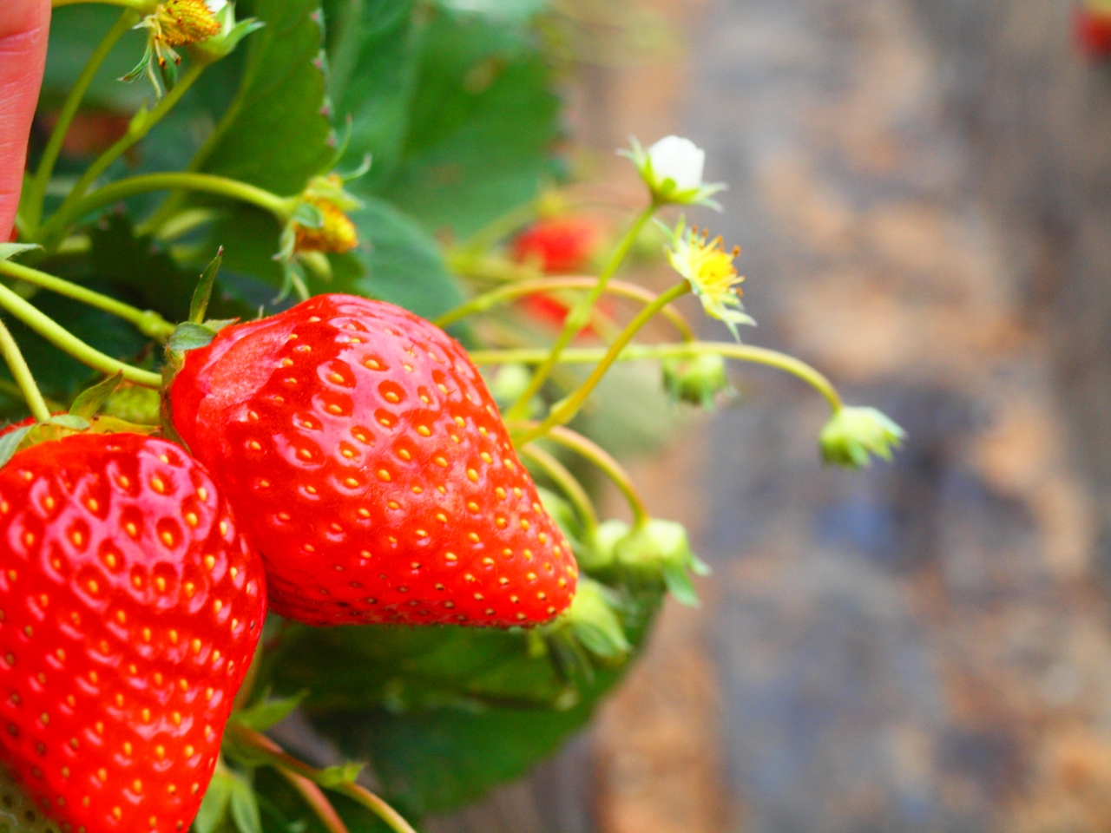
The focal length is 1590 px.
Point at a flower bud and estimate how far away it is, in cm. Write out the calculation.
Location: (673, 171)
Edges: (630, 140), (719, 206)
Size in pixels = √((719 - 630)² + (206 - 140)²) = 111 px
Actual size ≈ 1.2 cm
Distance = focal length · actual size / size in pixels = 1590 · 1.2 / 111 = 17.2 cm
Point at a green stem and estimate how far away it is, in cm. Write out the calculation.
Location: (677, 351)
Edges: (473, 351), (833, 388)
Size in pixels = √((833 - 473)² + (388 - 351)²) = 362 px
Actual size ≈ 4.4 cm
Distance = focal length · actual size / size in pixels = 1590 · 4.4 / 362 = 19.3 cm
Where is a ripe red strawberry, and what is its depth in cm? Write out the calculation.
Location: (371, 471)
Edges: (214, 341), (555, 614)
Size in pixels = √((555 - 214)² + (614 - 341)²) = 437 px
Actual size ≈ 4.3 cm
Distance = focal length · actual size / size in pixels = 1590 · 4.3 / 437 = 15.6 cm
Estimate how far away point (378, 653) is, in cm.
23.2
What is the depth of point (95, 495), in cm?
14.9
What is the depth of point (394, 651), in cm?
23.1
